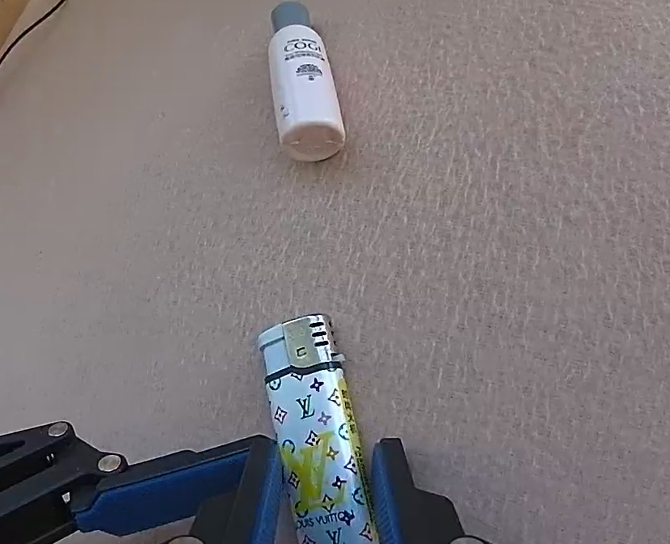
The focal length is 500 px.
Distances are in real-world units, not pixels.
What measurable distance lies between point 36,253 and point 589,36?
27.8 cm

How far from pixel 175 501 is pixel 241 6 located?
0.216 meters

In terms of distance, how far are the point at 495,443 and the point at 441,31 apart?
0.132 metres

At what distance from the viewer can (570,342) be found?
11.1cm

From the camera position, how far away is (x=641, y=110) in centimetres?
11.7

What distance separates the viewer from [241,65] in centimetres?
20.1

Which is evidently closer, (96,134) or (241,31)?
(241,31)

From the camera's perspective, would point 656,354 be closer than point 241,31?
Yes

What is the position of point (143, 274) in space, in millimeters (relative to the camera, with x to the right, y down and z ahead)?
(-76, 0, 190)

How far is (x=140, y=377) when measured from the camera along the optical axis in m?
0.175

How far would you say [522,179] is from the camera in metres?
0.129

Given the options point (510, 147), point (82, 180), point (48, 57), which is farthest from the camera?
point (48, 57)

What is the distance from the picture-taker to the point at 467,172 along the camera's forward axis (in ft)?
0.451

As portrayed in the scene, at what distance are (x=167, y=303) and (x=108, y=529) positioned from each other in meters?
0.087

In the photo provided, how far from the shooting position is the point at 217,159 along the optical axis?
189 millimetres

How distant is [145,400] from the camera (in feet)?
0.559

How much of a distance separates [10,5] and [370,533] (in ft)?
2.161

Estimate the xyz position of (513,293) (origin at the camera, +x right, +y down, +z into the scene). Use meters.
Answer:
(0.045, 0.005, 0.121)

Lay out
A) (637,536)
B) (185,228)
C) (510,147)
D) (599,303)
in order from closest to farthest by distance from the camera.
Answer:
1. (637,536)
2. (599,303)
3. (510,147)
4. (185,228)

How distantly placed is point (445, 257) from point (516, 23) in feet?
0.282

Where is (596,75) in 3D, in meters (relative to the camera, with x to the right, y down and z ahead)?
(0.077, -0.060, 0.126)

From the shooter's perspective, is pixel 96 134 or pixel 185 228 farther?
pixel 96 134

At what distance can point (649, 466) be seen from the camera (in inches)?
3.64
